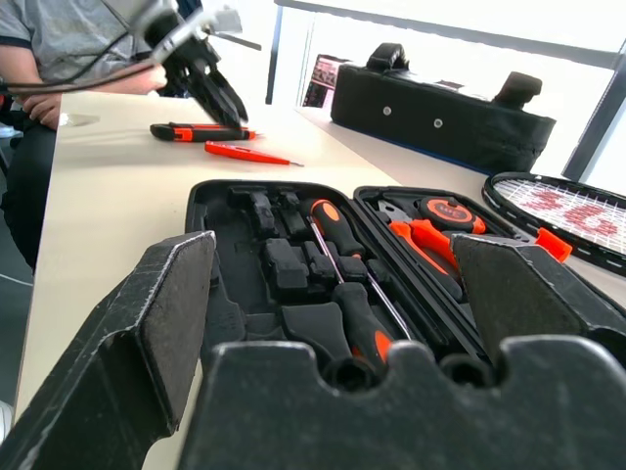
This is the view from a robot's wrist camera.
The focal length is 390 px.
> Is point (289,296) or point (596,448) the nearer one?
point (596,448)
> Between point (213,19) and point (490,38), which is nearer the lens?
point (213,19)
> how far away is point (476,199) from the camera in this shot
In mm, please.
482
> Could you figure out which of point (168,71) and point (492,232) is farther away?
point (168,71)
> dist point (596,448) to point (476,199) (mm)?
482
